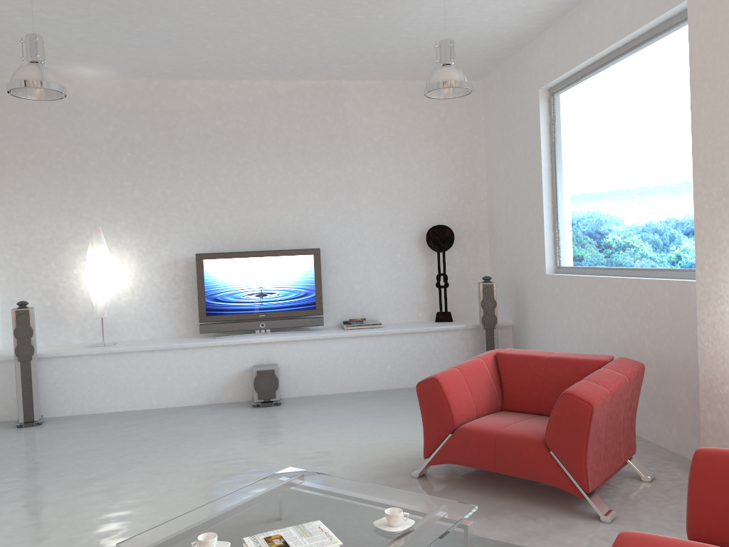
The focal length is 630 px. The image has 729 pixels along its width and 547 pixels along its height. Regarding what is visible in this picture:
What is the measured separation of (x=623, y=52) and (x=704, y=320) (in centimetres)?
232

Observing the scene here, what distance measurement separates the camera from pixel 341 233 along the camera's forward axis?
735 cm

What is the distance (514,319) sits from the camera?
23.0 feet

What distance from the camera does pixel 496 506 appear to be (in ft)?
11.8

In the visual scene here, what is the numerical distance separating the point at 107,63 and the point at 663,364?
5.74 metres

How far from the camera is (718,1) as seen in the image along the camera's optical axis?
350 centimetres

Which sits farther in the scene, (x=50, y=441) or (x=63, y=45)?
(x=63, y=45)

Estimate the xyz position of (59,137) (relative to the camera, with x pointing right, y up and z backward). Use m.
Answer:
(-3.29, 1.46, -6.81)

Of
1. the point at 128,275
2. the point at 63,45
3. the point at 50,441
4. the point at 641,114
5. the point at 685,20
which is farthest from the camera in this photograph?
the point at 128,275

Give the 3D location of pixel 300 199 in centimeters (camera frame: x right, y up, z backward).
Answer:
(-73, 85, -726)

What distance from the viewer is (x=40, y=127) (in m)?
6.77

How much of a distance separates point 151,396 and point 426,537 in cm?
455

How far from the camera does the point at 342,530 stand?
2.70 metres

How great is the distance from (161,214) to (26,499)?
3621 mm

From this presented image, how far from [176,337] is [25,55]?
3.16 m

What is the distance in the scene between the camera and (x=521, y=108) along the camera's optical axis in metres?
6.55

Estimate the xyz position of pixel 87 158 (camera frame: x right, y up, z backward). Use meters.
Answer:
(-3.01, 1.25, -6.86)

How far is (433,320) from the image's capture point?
7517mm

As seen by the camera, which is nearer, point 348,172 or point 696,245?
point 696,245

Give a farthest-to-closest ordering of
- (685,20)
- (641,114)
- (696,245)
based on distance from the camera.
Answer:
(641,114) > (685,20) > (696,245)

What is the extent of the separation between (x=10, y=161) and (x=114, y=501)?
4407mm

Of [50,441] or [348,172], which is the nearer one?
[50,441]

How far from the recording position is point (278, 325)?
7003mm
